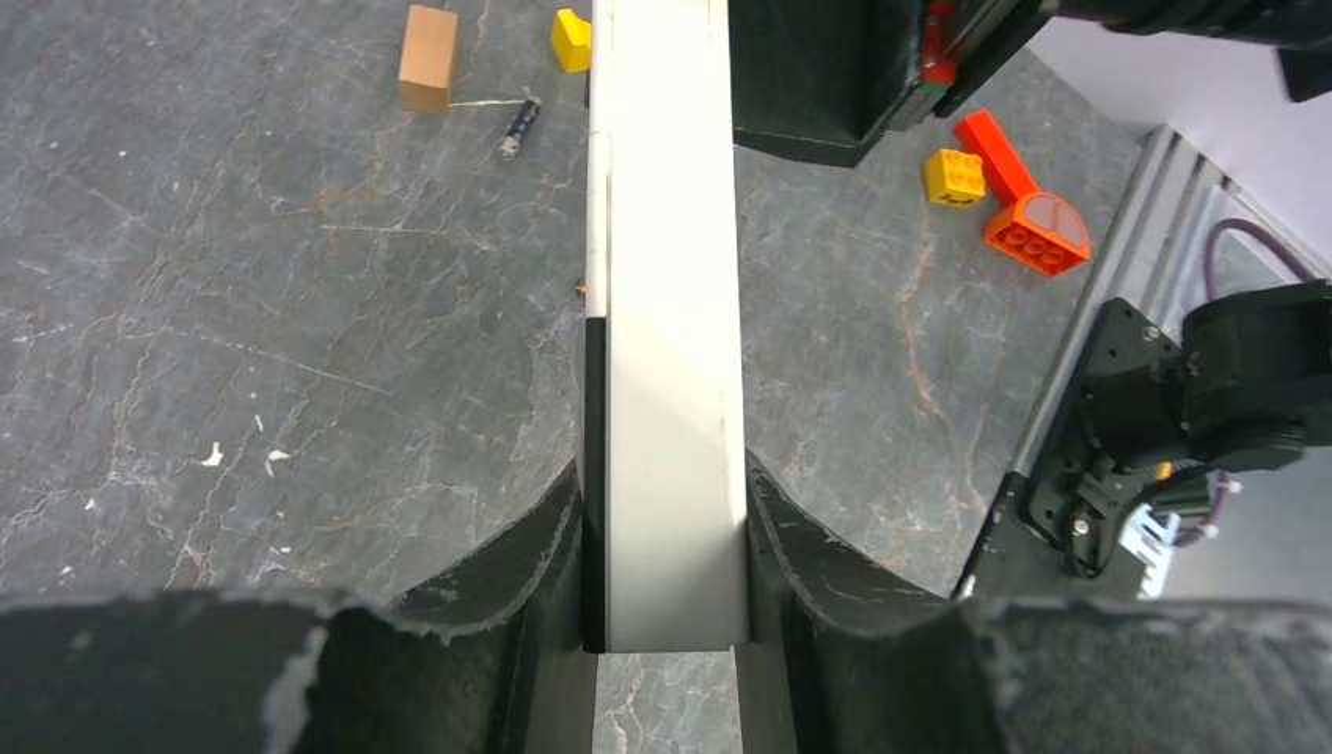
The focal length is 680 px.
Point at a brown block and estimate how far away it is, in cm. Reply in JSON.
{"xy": [432, 74], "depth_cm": 35.4}
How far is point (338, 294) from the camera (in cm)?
33.3
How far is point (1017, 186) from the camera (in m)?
0.48
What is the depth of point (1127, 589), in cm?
43.2
